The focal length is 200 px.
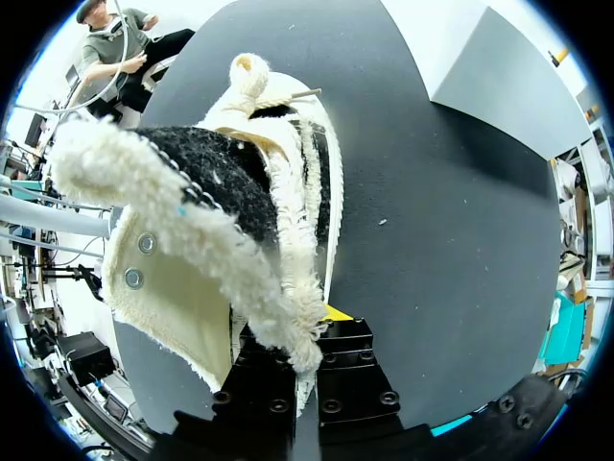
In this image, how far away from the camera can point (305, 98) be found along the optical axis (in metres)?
0.107

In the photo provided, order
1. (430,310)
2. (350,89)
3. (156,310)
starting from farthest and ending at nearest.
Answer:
1. (350,89)
2. (430,310)
3. (156,310)

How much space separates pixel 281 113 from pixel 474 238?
187 millimetres

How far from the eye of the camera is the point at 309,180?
99mm

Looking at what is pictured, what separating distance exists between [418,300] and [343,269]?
6.9cm

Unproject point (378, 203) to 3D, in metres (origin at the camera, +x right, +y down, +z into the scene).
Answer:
(0.053, -0.019, 0.148)

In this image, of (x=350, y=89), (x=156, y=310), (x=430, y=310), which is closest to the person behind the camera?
(x=156, y=310)

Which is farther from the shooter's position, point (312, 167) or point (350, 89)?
point (350, 89)

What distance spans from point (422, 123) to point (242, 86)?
0.165 metres

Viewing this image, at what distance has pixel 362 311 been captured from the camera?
14.0 cm

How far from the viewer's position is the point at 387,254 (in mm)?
144

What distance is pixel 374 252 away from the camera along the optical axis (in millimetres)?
144

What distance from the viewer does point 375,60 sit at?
0.540 ft

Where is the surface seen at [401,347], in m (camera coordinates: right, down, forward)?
(0.077, 0.099, 0.135)

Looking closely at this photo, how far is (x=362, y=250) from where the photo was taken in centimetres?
14.5

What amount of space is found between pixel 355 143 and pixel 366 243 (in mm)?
81

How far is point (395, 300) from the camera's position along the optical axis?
0.140 meters

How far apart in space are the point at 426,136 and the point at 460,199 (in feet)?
0.214

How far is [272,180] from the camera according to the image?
7.2cm

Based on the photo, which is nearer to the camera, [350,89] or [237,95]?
[237,95]

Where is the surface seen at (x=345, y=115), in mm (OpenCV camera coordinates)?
(33, -99, 157)

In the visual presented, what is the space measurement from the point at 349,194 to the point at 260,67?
4.22 inches

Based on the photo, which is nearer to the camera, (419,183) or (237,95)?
(237,95)
